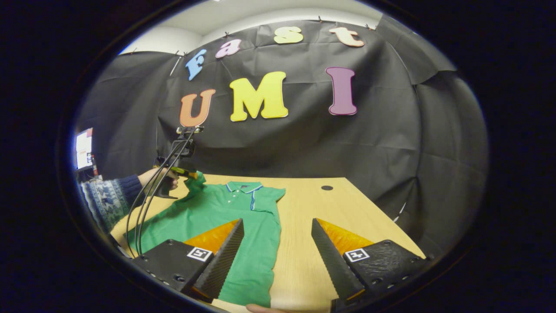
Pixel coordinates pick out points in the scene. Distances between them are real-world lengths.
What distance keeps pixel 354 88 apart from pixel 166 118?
130.7 cm

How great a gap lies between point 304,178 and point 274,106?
0.472m

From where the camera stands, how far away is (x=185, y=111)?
783 mm

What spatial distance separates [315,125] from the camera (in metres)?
0.668

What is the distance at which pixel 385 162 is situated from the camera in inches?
21.47

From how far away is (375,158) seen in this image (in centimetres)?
58.0

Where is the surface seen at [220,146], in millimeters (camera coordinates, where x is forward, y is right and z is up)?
(782, -358, 95)

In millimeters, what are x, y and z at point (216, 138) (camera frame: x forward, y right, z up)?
(778, -386, 154)

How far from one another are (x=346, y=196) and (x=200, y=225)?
0.525 metres

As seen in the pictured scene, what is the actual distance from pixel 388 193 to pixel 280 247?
24.33 inches

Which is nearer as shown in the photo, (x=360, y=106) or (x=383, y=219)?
(x=383, y=219)

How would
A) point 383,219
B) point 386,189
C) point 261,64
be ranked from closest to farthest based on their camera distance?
point 383,219
point 386,189
point 261,64

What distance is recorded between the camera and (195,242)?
0.258ft

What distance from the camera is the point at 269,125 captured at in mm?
710

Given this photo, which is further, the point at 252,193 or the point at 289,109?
the point at 289,109

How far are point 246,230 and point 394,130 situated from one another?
0.793 metres

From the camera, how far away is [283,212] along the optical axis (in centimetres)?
40.9

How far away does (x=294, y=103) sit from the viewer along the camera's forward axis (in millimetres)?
659

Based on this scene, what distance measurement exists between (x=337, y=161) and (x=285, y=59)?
2.416 feet

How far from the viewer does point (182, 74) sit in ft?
2.525

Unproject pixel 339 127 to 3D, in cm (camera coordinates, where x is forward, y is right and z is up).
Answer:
(64.0, 30.6, 18.8)

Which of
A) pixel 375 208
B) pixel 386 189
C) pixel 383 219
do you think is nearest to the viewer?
pixel 383 219
